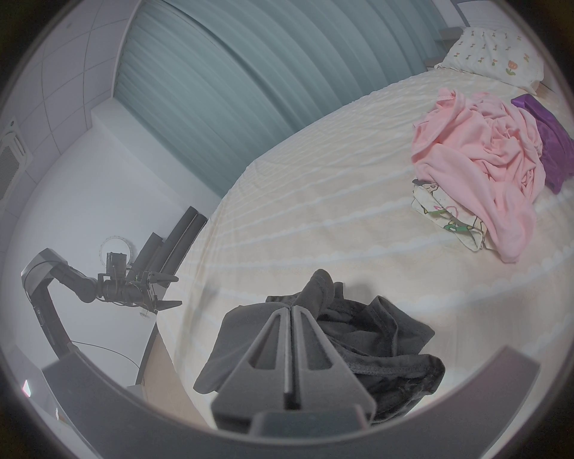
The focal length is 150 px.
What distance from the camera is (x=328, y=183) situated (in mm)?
367

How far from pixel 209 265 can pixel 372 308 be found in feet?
1.766

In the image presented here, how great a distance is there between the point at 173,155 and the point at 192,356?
8.752 feet

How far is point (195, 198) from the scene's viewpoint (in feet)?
7.126

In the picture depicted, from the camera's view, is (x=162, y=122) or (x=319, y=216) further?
(x=162, y=122)

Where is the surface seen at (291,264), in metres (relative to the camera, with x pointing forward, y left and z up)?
(0.283, -0.010, -0.064)

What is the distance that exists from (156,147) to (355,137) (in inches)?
106.11

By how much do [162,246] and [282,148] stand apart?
1975 mm

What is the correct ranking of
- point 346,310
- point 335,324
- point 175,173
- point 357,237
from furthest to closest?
point 175,173 > point 357,237 > point 346,310 > point 335,324

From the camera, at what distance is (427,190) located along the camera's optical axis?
0.159 m

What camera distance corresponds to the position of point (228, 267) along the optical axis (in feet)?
1.430

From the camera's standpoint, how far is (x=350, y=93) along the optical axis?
904mm

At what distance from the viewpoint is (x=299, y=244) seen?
30.4cm

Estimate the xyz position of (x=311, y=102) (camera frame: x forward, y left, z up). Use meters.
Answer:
(1.062, -0.204, 1.067)

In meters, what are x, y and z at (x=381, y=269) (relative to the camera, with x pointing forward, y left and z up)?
(0.176, -0.121, -0.050)

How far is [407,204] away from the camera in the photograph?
0.651ft

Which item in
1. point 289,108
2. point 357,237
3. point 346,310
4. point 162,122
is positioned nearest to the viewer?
point 346,310

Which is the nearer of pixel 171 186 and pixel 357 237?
pixel 357 237

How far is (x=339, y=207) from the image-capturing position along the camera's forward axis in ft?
0.962

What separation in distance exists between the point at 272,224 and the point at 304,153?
1.273ft

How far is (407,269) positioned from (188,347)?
0.517 m

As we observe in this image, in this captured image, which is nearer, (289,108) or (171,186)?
(289,108)

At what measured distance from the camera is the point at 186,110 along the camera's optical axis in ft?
4.291
